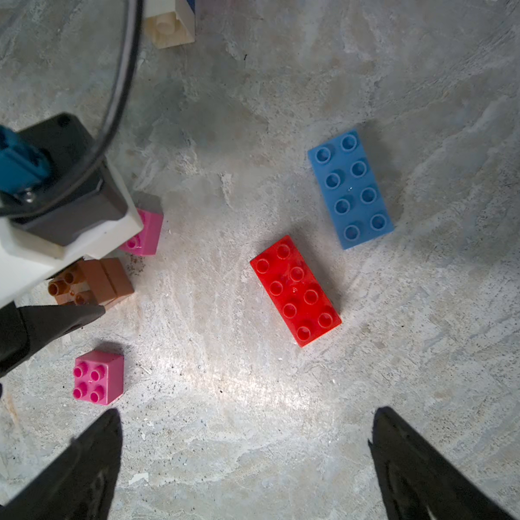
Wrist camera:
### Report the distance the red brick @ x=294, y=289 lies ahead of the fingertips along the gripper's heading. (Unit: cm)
It's 9.7 cm.

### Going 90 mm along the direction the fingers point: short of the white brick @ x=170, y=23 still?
yes

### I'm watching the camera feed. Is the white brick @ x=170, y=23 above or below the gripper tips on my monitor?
In the frame, the white brick @ x=170, y=23 is above the gripper tips.

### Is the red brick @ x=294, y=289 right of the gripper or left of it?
Right, no doubt.

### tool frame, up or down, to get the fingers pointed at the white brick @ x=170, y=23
Shift up.

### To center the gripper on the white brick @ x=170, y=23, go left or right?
The answer is left.

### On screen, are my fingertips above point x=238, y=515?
Yes.

